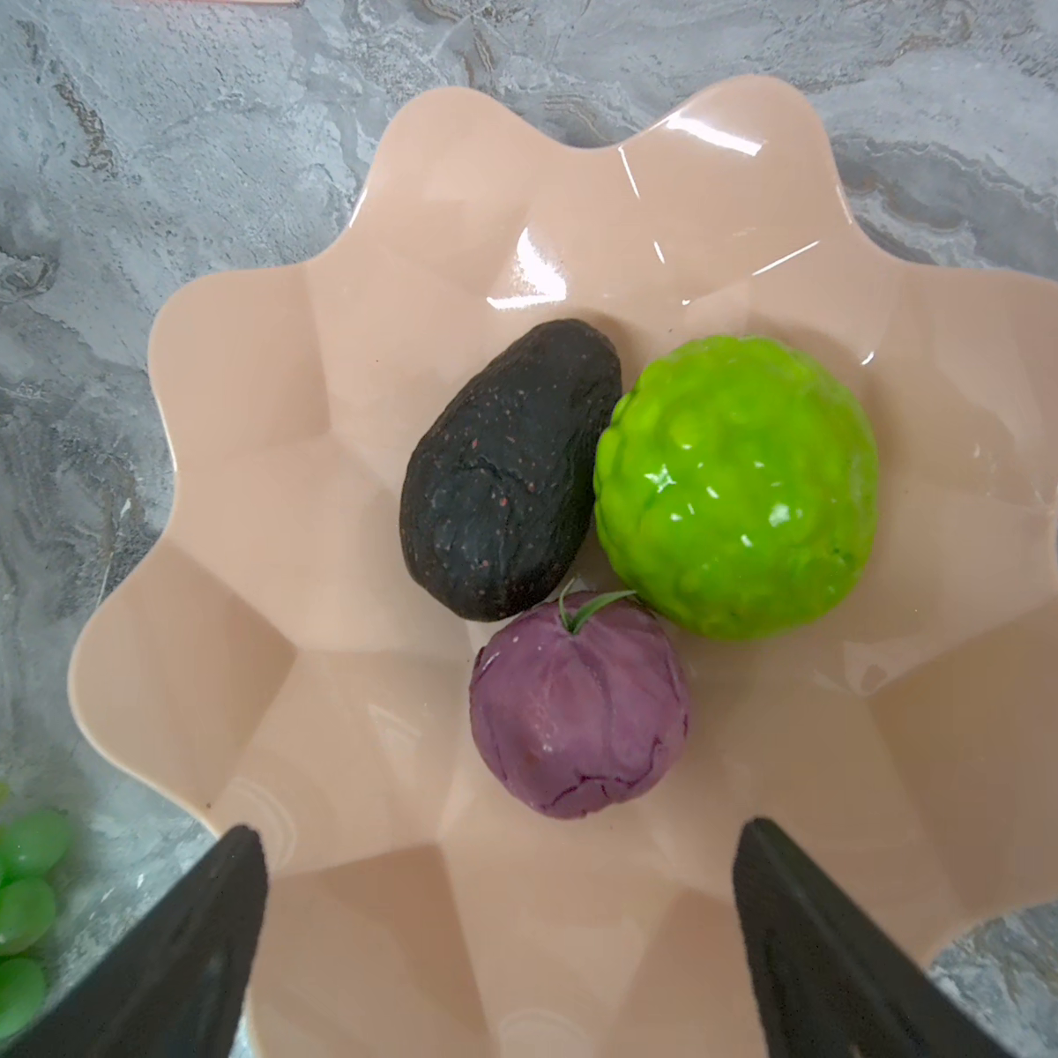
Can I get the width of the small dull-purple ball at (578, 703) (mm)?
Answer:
54 millimeters
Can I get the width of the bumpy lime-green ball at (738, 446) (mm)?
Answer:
66 millimeters
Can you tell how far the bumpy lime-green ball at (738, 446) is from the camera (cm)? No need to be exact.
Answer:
13 centimeters
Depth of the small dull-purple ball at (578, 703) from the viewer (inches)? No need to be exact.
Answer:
5 inches
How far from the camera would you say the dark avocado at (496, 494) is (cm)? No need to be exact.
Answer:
16 centimeters
